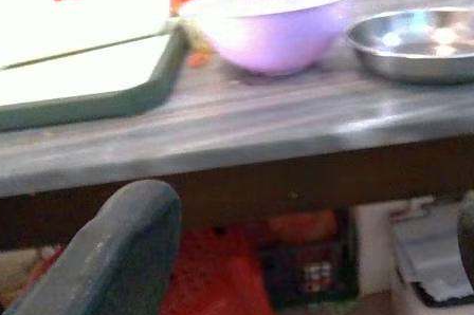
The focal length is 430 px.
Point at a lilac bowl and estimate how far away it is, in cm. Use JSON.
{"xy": [272, 29], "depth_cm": 33.9}
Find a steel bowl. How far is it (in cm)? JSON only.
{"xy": [432, 45], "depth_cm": 40.7}
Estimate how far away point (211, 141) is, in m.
0.300
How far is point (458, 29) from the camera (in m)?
0.410
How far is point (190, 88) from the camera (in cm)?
38.8
